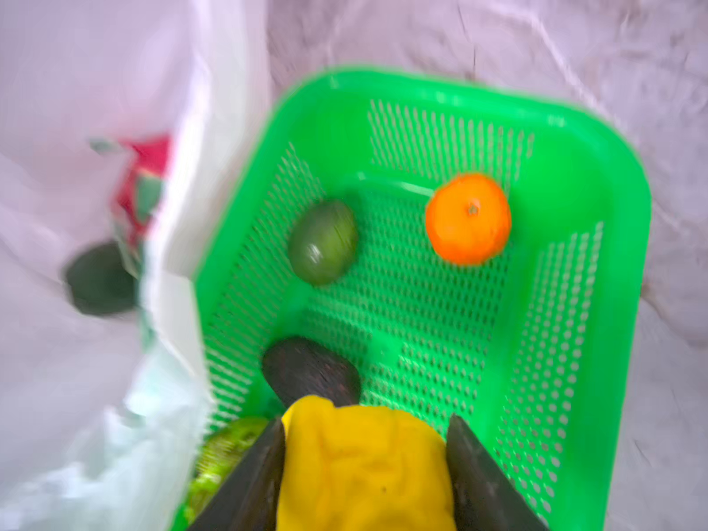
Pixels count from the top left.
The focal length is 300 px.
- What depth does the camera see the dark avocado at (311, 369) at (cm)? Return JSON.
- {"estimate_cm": 22}
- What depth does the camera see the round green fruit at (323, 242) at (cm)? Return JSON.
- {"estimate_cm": 24}
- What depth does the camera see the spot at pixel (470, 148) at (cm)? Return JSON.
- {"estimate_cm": 24}
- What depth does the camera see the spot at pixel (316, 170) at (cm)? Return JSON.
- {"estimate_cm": 28}
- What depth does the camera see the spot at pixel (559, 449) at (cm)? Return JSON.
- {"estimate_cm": 17}
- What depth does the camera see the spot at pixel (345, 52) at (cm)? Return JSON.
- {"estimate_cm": 36}
